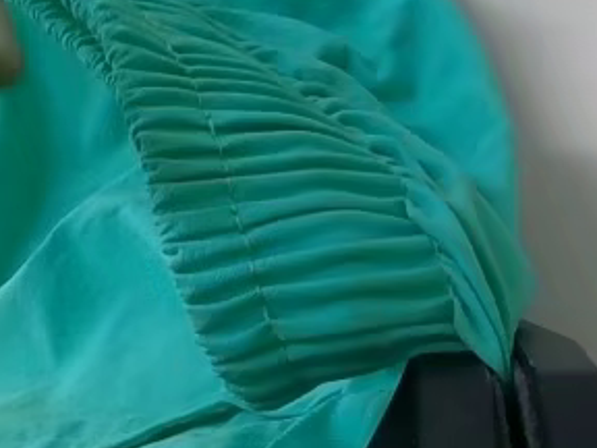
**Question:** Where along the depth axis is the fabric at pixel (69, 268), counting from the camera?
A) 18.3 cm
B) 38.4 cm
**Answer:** A

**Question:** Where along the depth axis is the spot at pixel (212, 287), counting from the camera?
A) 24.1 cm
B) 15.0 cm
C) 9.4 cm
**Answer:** C

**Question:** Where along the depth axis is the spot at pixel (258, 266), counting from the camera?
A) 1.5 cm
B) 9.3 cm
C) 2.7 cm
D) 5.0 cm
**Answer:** B

